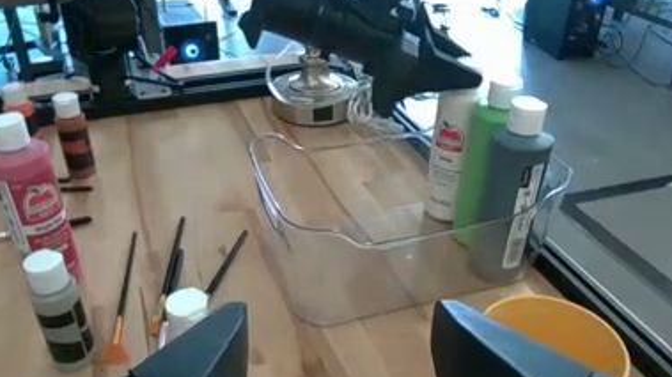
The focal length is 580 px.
**What is the depth gap between the gripper fingertips and the green paint bottle at (x=492, y=112), along the approach direction only? Use a full sentence.**
To be level with the green paint bottle at (x=492, y=112), the gripper must still advance 0.401 meters.

**Determine if the green paint bottle at (x=492, y=112) is positioned left of the end effector.**
No

**Is the gripper currently to the right of the grey bottle at (x=520, y=151), so that it must move left?**
No

